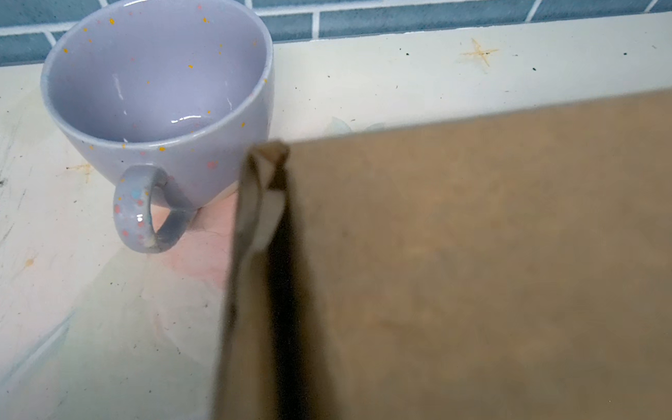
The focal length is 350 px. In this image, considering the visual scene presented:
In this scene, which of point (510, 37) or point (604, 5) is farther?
point (604, 5)

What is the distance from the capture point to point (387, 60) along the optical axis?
32.5 cm

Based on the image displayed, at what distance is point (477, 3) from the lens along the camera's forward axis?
0.381m

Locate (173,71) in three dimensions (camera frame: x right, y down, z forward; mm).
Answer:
(-113, -87, 238)

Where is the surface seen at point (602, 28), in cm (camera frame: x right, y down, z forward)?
(23.6, -14.9, 36.7)

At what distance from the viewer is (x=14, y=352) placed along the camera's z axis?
0.166 m

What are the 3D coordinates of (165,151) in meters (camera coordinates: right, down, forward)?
(-0.077, -0.024, 0.151)

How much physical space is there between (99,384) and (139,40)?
0.192 m

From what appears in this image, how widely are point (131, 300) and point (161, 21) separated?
0.161 m

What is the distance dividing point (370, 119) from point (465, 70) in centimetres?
10.0

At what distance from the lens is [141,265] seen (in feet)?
0.657

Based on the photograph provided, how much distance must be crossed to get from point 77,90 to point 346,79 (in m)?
0.197

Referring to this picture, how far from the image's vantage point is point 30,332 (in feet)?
0.564

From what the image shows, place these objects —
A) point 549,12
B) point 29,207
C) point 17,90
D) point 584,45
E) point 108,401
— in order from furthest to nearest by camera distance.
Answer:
point 549,12, point 584,45, point 17,90, point 29,207, point 108,401

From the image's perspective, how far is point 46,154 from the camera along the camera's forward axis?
0.241 meters

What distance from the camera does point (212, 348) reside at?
0.581 ft

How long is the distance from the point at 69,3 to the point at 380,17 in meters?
0.284

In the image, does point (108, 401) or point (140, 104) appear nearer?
point (108, 401)

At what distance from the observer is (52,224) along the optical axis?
0.210 metres

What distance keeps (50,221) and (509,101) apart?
0.350 m

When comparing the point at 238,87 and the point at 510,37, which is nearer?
the point at 238,87

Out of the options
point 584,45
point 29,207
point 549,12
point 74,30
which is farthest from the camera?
point 549,12

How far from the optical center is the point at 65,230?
208 millimetres
